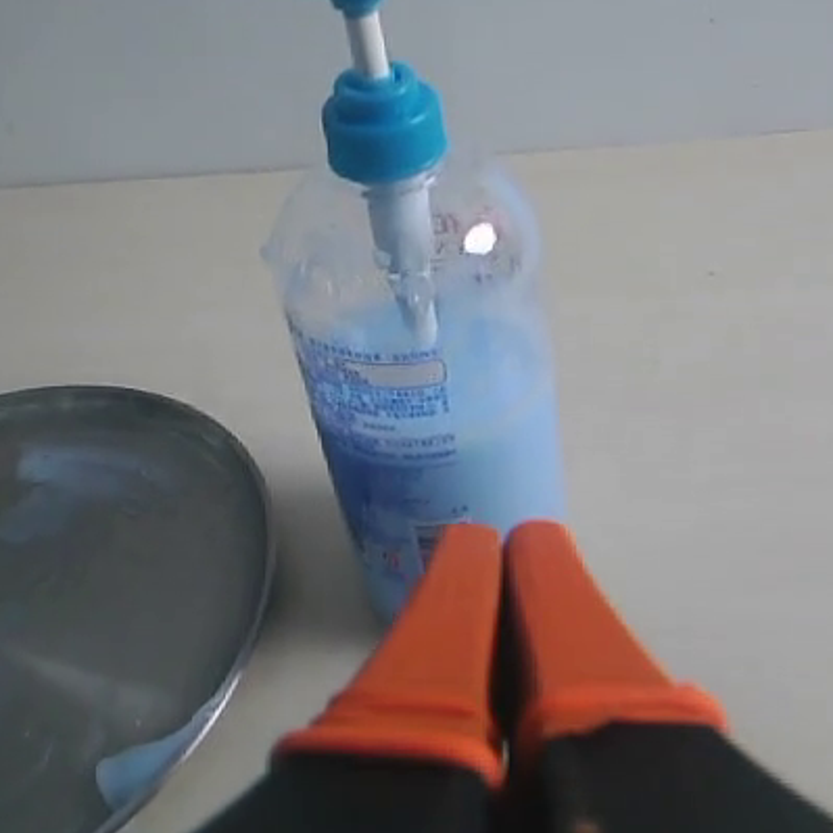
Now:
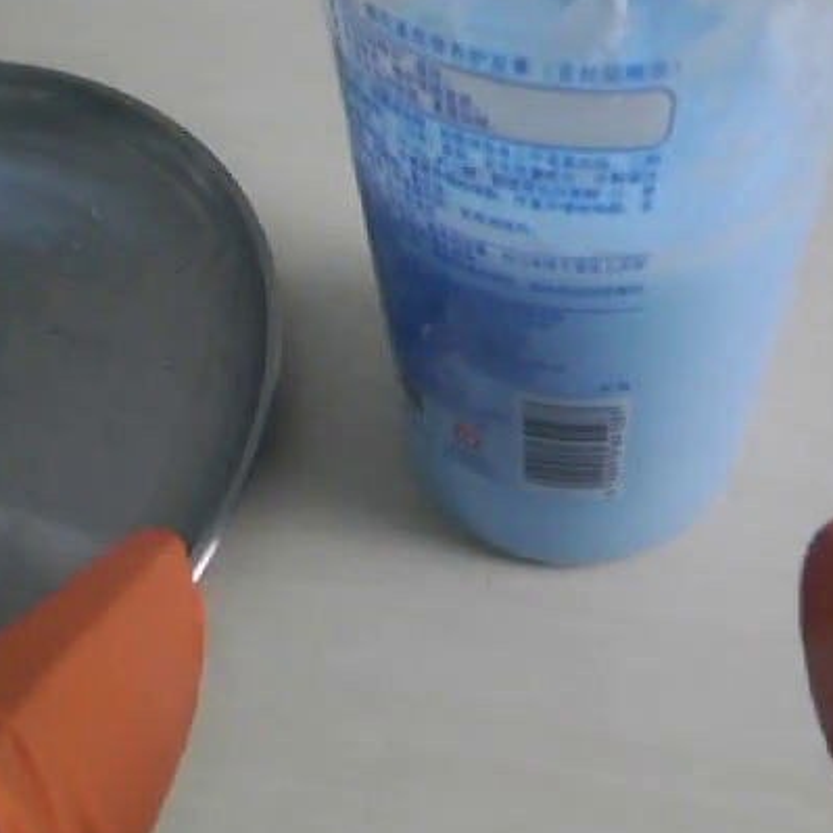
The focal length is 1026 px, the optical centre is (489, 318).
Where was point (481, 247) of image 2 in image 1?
[375, 440]
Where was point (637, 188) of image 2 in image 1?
[440, 402]
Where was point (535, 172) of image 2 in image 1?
[393, 400]
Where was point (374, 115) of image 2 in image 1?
[318, 385]
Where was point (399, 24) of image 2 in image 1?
[325, 345]
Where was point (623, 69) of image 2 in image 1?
[419, 353]
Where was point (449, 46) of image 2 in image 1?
[346, 352]
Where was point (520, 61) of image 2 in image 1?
[376, 355]
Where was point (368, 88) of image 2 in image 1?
[314, 374]
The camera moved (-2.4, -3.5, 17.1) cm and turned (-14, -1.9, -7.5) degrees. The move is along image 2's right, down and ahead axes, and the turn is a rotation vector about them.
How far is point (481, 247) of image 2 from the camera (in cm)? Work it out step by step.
Match in image 1: (375, 440)
Lens distortion: small
With the camera's turn undone = (375, 440) rotated by (14, 1.9, 7.5) degrees = (411, 175)
Disparity in y = 175 − 247 = -72 px
Pixels from centre = 175 − 318 = -143 px
Depth = (focal length × move down − pixels from centre × move ahead) / disparity = (1026 × (-3.5) − (-143) × 17.1) / (-72) = (-3591 − (-2445.3)) / (-72) = -1145.7 / (-72) = 15.9 cm
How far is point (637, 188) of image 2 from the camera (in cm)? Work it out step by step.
Match in image 1: (440, 402)
Lens distortion: small
With the camera's turn undone = (440, 402) rotated by (14, 1.9, 7.5) degrees = (480, 145)
Disparity in x = 480 − 637 = -157 px
Pixels from centre = 480 − 489 = -9 px
Depth = (focal length × move right − pixels from centre × move ahead) / disparity = (1026 × (-2.4) − (-9) × 17.1) / (-157) = (-2462.4 − (-153.9)) / (-157) = -2308.5 / (-157) = 14.7 cm
